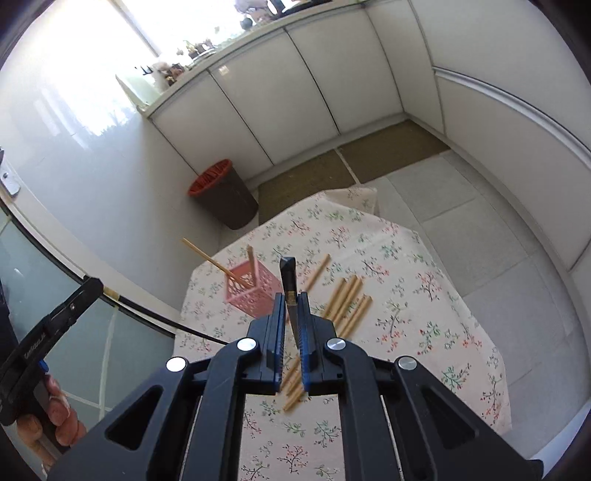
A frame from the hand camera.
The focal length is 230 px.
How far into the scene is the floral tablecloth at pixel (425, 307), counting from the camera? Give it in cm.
30.8 cm
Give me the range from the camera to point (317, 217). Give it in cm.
53.6 cm
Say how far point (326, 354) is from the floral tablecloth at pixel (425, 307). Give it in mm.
317 mm
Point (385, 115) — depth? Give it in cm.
103.2 cm
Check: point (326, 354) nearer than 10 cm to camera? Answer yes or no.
yes
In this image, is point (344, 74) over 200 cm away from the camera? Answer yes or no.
no
